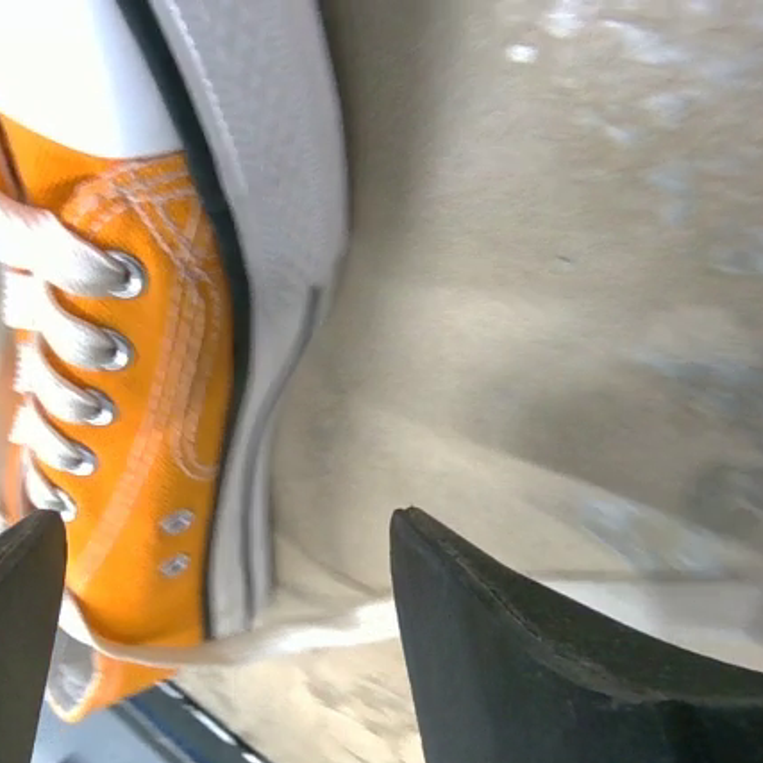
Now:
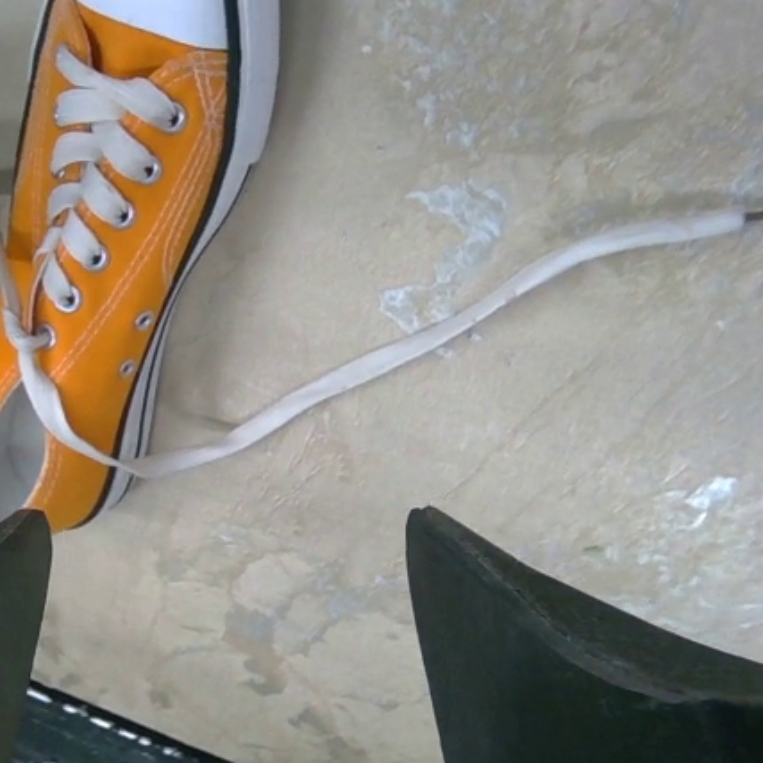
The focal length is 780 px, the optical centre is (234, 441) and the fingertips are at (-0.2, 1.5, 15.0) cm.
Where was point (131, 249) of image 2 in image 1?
[122, 449]
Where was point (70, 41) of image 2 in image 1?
out of view
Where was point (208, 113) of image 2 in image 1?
[179, 260]
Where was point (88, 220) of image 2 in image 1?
[49, 418]
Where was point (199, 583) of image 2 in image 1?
[356, 723]
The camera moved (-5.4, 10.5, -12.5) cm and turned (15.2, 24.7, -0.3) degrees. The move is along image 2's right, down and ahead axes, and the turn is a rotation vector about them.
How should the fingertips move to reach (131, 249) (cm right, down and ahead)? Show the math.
Match in image 1: (122, 449)
Lens distortion: small
Without the rotation = (122, 449) rotated by (-15.2, -24.7, 0.3) degrees = (-288, 685)
Shift in y = 685 - 249 = 436 px
Pixels from centre = 685 - 441 = 244 px
Depth = (focal length * move down - pixels from centre * move ahead) / shift = (780 * 10.5 - 244 * (-12.5)) / 436 = (8190 - (-3050)) / 436 = 11240 / 436 = 25.8 cm
Right of the camera = (x - centre x) * depth / focal length = (131 - 234) * 25.8 / 780 = -3.4 cm
Down from the camera = (y - centre y) * depth / focal length = (249 - 441) * 25.8 / 780 = -6.4 cm
From the fingertips = (right, down, depth) - fingertips = (-3.4, -6.4, 25.8) - (-0.2, 1.5, 15.0) = (-3.2, -7.9, 10.8) cm
Is that point where the fingertips would close? no
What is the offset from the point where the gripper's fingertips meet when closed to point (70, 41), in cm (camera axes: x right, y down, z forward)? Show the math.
Match in image 1: out of view, so can't triangulate
Depth by eye ~ 24.7 cm
Right of the camera = (x - centre x) * depth / focal length = (70 - 234) * 24.7 / 780 = -5.2 cm
Down from the camera = (y - centre y) * depth / focal length = (41 - 441) * 24.7 / 780 = -12.7 cm
From the fingertips = (right, down, depth) - fingertips = (-5.2, -12.7, 24.7) - (-0.2, 1.5, 15.0) = (-5.0, -14.2, 9.7) cm
Is that point where the fingertips would close? no
